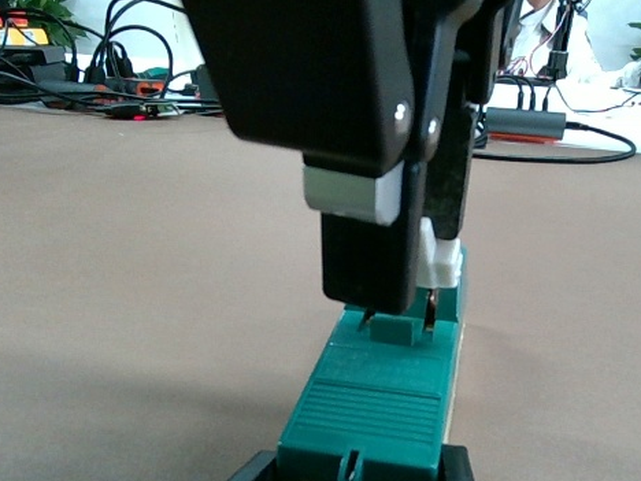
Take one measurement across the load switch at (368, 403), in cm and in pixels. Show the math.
Physical size ≈ 4.3 cm
Edge pixels: (301, 395), (449, 413)
Size in pixels = √((449 − 301)² + (413 − 395)²) = 149 px
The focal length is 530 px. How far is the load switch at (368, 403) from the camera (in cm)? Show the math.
Distance from the camera = focal length × physical size / size in pixels = 530 × 4.3 / 149 = 15.3 cm
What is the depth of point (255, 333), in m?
0.238
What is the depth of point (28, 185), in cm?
40.7
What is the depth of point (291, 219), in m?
0.361
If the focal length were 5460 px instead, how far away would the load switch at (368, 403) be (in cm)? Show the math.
Distance from the camera = focal length × physical size / size in pixels = 5460 × 4.3 / 149 = 157.6 cm
